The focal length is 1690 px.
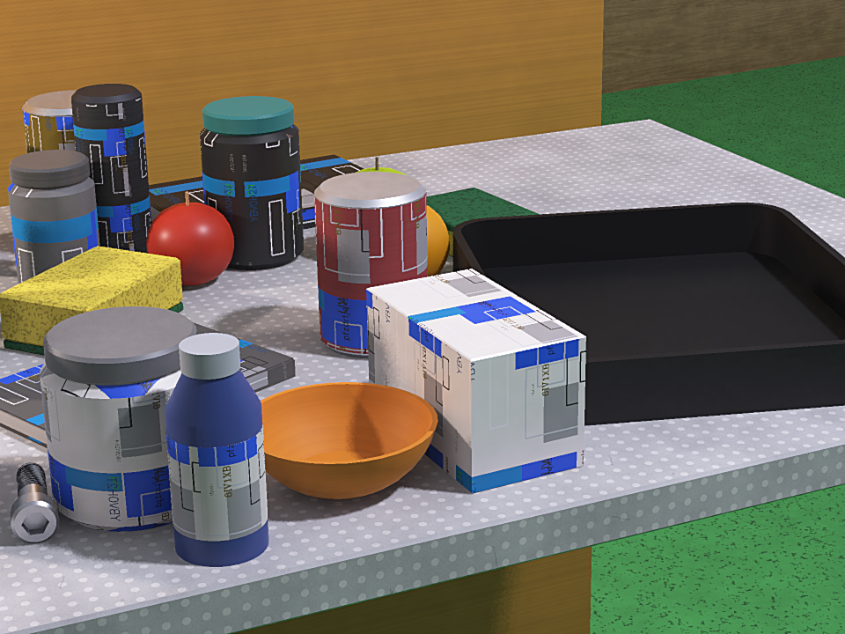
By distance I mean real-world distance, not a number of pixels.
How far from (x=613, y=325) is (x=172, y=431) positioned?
0.413m

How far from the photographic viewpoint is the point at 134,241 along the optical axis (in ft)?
4.267

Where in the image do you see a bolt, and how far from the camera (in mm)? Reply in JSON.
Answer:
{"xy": [33, 506], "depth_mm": 878}

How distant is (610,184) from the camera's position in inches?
58.88

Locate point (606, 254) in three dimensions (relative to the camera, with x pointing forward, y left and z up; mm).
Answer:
(1290, -140, 48)

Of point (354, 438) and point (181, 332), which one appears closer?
point (181, 332)

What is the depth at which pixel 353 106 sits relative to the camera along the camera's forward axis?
1701 mm

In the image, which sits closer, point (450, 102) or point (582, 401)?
point (582, 401)

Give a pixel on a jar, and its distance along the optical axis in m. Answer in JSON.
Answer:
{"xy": [112, 414], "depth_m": 0.867}

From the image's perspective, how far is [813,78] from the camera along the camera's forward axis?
5787 millimetres

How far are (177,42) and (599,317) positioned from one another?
614 millimetres

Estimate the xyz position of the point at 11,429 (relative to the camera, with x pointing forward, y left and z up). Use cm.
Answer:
(102.1, 24.9, -6.8)

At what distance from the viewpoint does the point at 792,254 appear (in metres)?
1.255

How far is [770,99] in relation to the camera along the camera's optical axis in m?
5.522

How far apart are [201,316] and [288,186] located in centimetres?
13.8

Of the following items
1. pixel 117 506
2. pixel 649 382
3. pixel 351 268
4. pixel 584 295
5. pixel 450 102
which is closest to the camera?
pixel 117 506

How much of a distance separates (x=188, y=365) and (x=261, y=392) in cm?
23.8

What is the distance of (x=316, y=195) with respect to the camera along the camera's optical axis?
3.623ft

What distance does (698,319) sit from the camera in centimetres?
117.1
